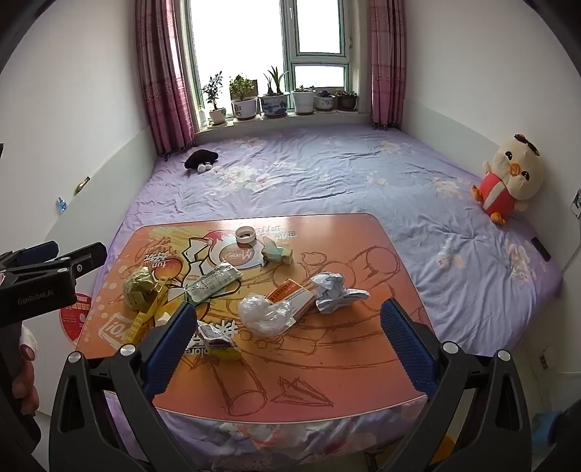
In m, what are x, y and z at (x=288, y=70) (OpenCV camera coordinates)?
(-0.016, -1.408, 1.480)

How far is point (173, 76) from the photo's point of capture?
1.097 metres

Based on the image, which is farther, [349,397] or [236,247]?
[236,247]

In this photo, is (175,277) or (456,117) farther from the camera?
(456,117)

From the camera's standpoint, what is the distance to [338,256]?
14.77 inches

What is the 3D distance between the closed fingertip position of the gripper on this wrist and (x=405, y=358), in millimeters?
73

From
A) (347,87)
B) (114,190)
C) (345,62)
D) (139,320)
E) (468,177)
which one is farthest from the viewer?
(347,87)

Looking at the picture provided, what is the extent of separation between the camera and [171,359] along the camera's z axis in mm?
76

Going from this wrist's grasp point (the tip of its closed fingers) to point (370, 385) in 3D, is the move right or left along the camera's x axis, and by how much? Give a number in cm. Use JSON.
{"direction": "right", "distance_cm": 9.3}

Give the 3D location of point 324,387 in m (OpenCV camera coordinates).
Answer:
(0.039, 0.168, 0.211)

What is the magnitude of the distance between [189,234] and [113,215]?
2.476 ft

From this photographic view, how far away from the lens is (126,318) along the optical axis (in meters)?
0.271

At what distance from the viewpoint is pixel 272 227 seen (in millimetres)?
444

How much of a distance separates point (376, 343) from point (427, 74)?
1933 mm

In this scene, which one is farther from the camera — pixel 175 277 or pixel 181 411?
pixel 175 277

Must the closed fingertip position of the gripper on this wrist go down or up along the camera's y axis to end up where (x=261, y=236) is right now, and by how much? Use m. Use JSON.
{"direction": "up", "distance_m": 0.041}

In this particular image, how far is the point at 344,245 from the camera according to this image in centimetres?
39.7

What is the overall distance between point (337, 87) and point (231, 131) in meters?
1.049

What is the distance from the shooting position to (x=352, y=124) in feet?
5.708

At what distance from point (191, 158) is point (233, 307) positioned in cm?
126.3

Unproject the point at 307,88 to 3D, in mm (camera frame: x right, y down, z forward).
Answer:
(144, -1255, 1548)

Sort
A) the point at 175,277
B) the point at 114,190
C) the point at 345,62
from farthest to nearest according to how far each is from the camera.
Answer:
the point at 345,62, the point at 114,190, the point at 175,277

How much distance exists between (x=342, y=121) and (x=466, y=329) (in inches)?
71.02

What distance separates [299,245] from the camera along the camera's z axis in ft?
1.313

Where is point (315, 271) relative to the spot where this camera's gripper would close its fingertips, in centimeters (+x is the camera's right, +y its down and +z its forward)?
(3.8, 1.5, 22.1)

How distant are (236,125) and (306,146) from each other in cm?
60.9

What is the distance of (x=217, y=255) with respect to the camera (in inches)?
15.16
